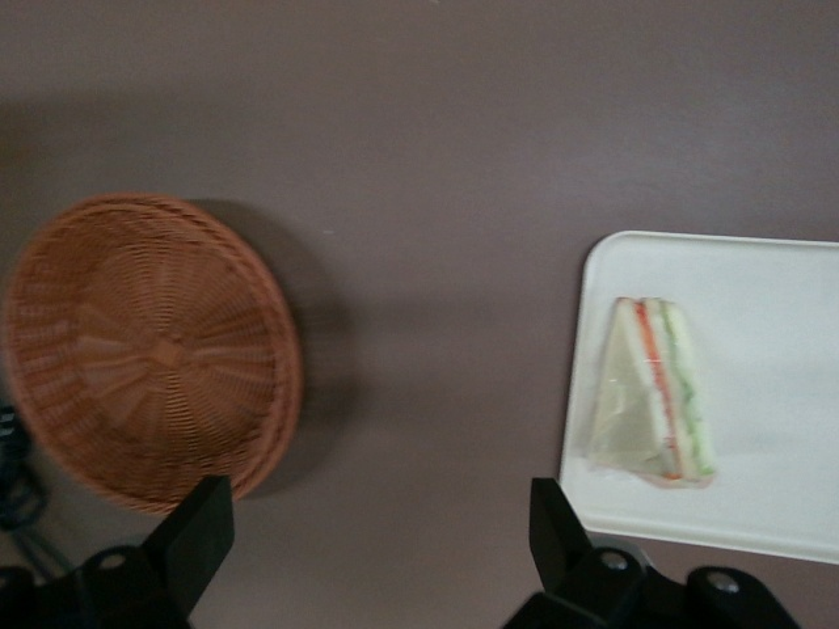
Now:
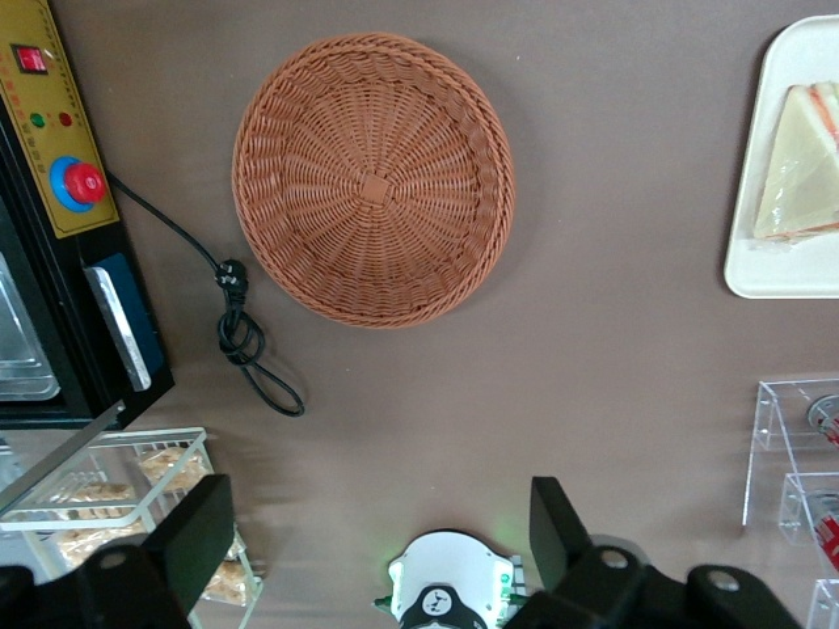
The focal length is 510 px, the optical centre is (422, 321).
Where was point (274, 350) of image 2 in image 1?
[57, 514]
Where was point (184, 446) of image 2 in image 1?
out of view
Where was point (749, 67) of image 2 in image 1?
[572, 272]
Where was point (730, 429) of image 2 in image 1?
out of view
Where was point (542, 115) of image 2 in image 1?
[354, 294]
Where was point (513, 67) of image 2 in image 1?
[323, 241]
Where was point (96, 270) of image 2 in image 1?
out of view
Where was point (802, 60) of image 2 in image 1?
[627, 273]
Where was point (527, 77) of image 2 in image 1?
[338, 253]
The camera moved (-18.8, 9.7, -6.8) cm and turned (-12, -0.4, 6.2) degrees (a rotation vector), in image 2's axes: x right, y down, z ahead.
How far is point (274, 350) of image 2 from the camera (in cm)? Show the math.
Same point in image 1: (57, 514)
Lens distortion: small
Without the rotation = (57, 514) rotated by (12, 0.4, -6.2) degrees = (100, 434)
Shift in x = 100 − 274 = -174 px
Pixels from centre = 100 − 422 = -322 px
Depth = (focal length × move right − pixels from centre × move ahead) / shift = (510 × (-18.8) − (-322) × (-6.8)) / (-174) = (-9588 − 2189.6) / (-174) = -11777.6 / (-174) = 67.7 cm
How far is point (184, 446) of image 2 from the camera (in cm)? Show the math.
Same point in image 1: out of view, so can't triangulate
Depth by eye ≈ 73.1 cm
